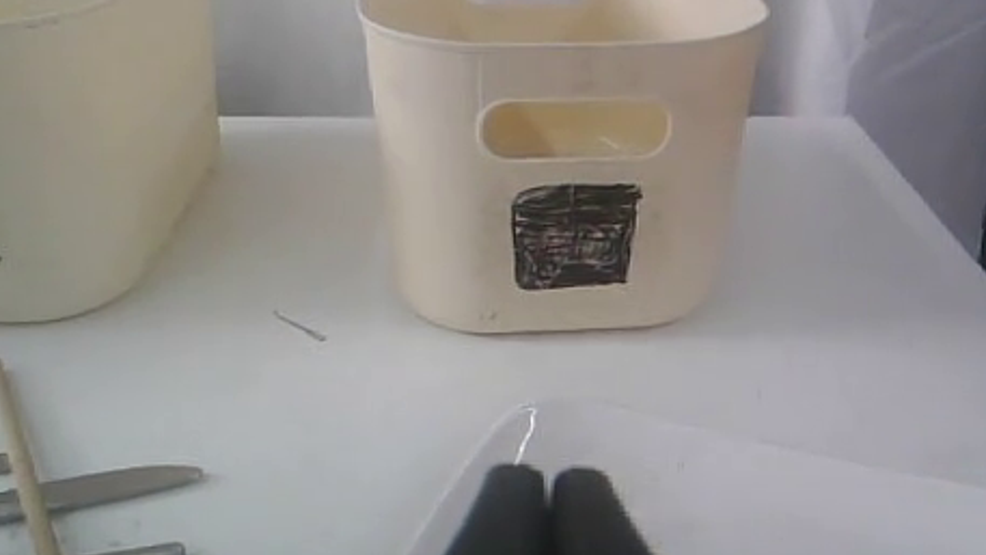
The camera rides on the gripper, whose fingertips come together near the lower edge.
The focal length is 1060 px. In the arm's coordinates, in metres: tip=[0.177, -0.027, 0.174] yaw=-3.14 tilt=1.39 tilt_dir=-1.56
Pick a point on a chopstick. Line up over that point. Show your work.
Chopstick: pixel (18, 450)
Spot straight below the gripper: below the image
Gap right in the image ≈ -0.188 m
Gap up in the image ≈ 0.214 m
Image right, in the arm's axes = (cos(yaw), sin(yaw)) = (cos(-3.14), sin(-3.14)) = (-1.000, -0.002)
Image up, in the arm's axes = (-sin(yaw), cos(yaw)) = (0.002, -1.000)
Move = gap right × image right + gap up × image up = -0.188 × (-1.000, -0.002) + 0.214 × (0.002, -1.000) = (0.188, -0.214) m
Goal = tip + move = (0.177, -0.027) + (0.188, -0.214) = (0.365, -0.241) m
Length of the move = √(0.188² + (-0.214)²) = 0.285 m
Already lined up (within 0.02 m)? 0.285 ≥ 0.02, so no
